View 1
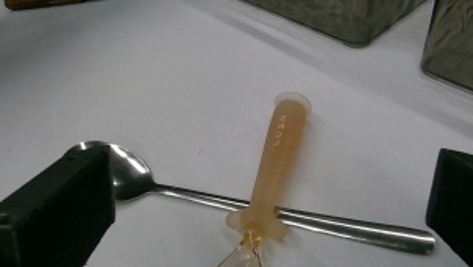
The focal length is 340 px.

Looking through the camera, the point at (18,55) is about 318mm away.
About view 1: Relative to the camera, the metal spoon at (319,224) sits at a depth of 150mm.
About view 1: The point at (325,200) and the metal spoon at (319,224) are 13mm apart.
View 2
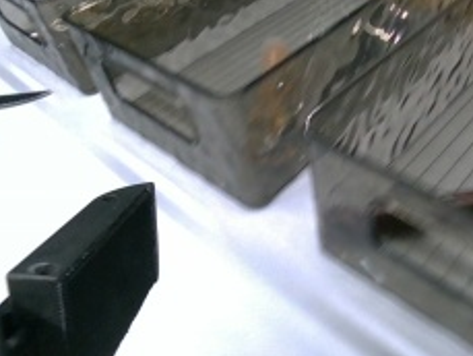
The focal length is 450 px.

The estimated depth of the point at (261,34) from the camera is 374mm.
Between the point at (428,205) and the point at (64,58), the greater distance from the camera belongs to the point at (64,58).
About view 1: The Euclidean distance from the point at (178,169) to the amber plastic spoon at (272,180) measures 55mm.
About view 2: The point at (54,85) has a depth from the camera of 377mm.
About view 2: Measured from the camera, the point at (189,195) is 263mm away.
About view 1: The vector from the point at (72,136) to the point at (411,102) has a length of 209mm.
